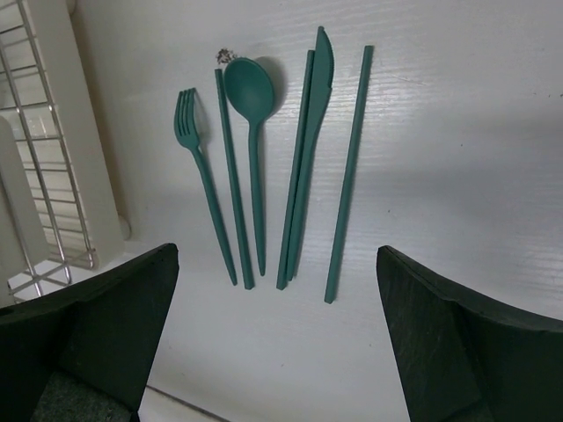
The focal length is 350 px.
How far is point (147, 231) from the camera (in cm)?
36.7
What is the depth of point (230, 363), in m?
0.37
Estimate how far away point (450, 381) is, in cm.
8.0
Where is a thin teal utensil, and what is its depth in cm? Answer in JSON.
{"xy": [368, 52], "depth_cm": 20.8}
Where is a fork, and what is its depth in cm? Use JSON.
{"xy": [185, 122], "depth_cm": 28.0}
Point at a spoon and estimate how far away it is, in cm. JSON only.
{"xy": [249, 87], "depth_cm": 24.2}
